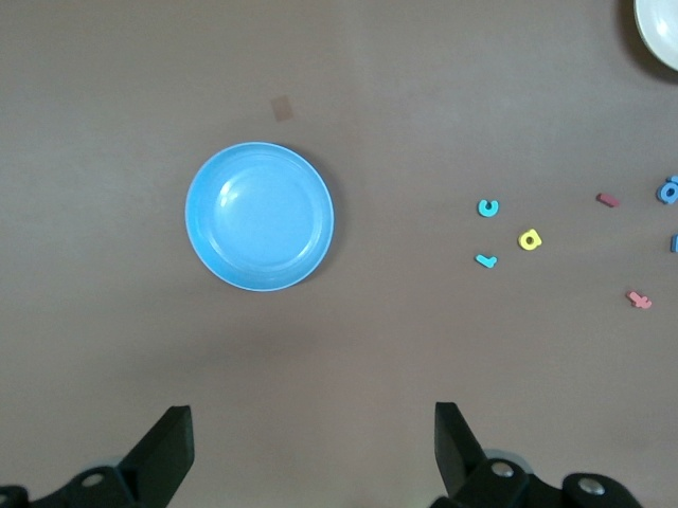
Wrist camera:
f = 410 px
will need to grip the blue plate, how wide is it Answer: 198 mm
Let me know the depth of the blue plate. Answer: 561 mm
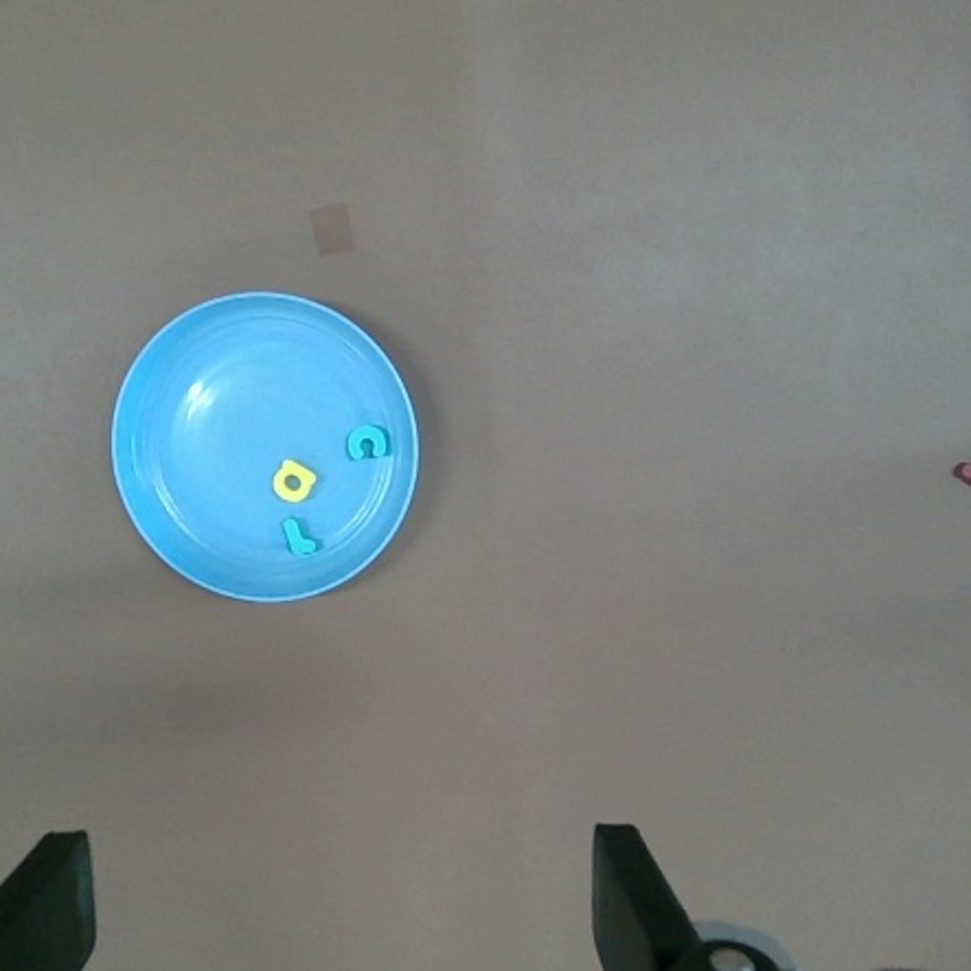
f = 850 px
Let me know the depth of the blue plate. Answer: 563 mm
